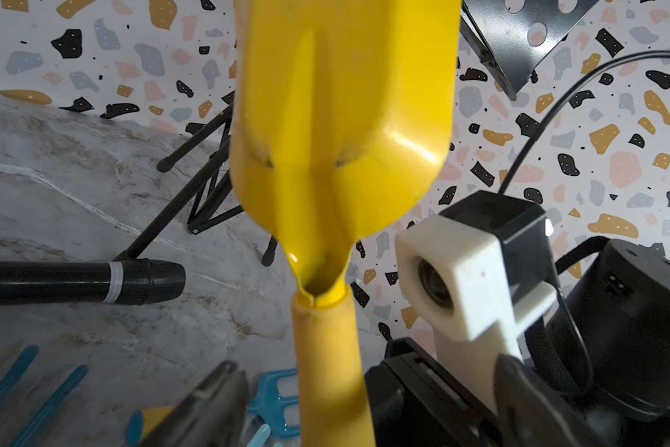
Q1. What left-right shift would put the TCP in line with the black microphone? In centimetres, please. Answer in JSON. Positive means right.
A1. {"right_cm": -27.1}

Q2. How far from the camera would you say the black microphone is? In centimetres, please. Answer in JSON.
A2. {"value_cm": 26.4}

